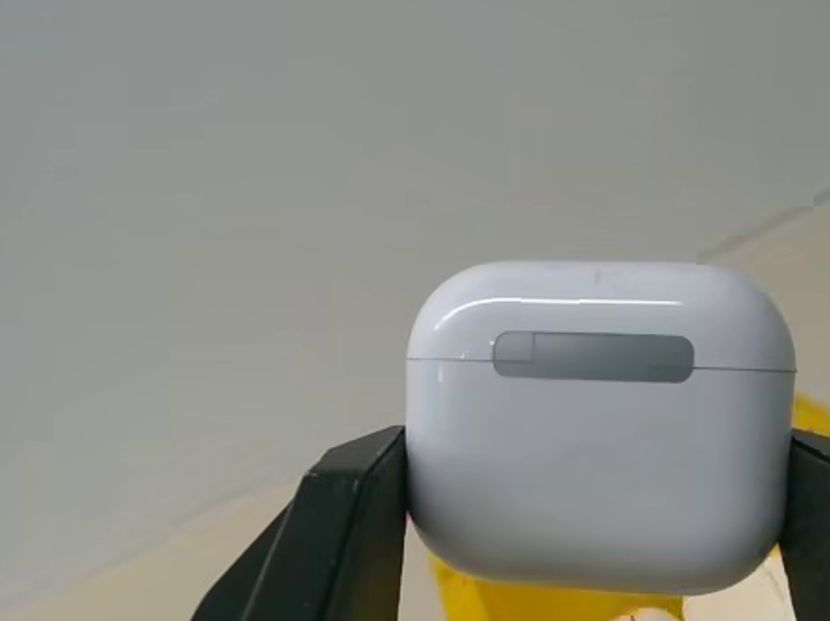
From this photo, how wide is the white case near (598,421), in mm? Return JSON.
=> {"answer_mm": 48}
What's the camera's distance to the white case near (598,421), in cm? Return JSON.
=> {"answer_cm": 8.7}
